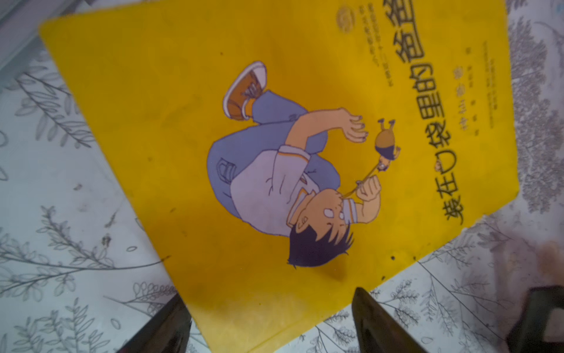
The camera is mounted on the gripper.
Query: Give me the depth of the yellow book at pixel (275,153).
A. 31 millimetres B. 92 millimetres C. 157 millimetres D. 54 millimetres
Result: B.
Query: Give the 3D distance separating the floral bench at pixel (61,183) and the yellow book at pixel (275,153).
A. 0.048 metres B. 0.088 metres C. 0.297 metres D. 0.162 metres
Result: B.
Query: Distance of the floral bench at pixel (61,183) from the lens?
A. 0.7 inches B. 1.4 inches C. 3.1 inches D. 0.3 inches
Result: C.
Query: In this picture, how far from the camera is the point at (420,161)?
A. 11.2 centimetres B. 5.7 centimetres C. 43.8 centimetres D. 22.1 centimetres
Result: A.
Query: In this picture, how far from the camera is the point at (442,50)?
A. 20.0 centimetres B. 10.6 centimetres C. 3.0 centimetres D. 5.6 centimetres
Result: B.
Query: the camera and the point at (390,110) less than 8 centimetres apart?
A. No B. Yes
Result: A.
